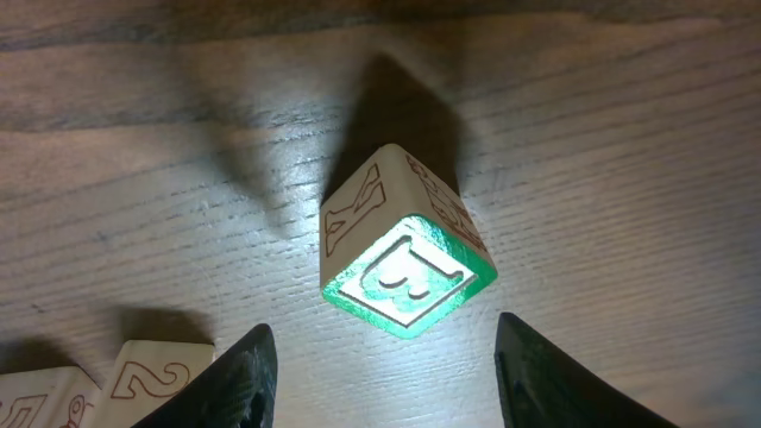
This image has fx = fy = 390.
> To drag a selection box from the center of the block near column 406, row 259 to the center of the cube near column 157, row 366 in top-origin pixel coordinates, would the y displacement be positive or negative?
positive
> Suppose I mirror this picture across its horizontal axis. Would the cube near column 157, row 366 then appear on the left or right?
left
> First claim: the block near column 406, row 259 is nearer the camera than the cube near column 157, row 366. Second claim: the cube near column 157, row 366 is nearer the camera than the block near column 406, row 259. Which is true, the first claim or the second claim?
the first claim
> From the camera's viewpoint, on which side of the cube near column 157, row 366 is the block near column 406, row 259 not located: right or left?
left
